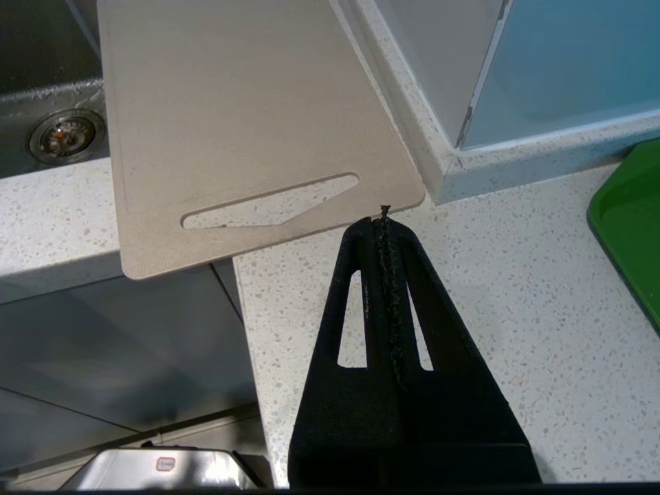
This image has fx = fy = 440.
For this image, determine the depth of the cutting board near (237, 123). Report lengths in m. ~0.406m
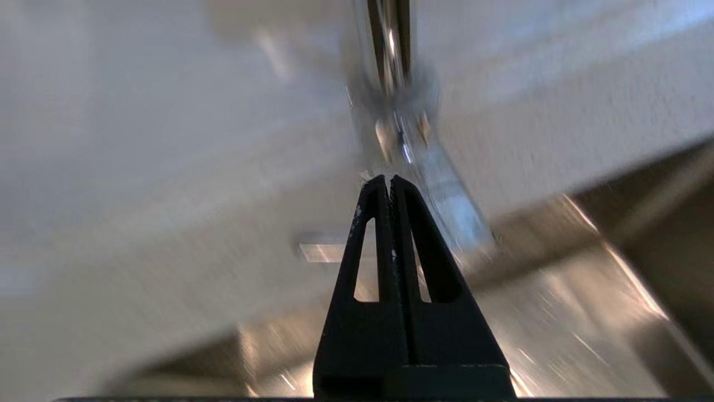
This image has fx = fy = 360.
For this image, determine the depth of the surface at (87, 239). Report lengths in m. ~0.266m
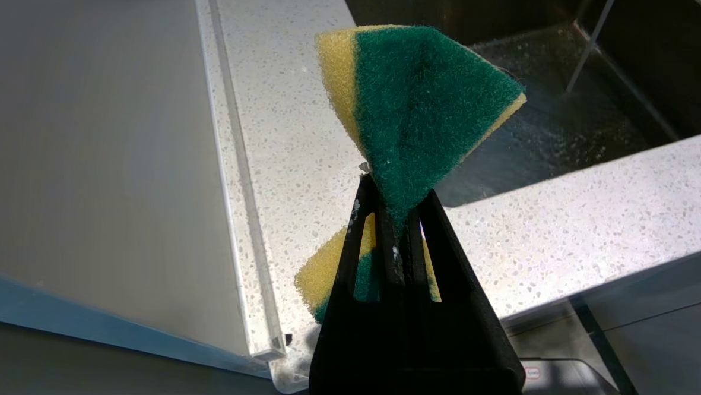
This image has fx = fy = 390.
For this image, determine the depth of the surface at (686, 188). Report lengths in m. ~0.331m
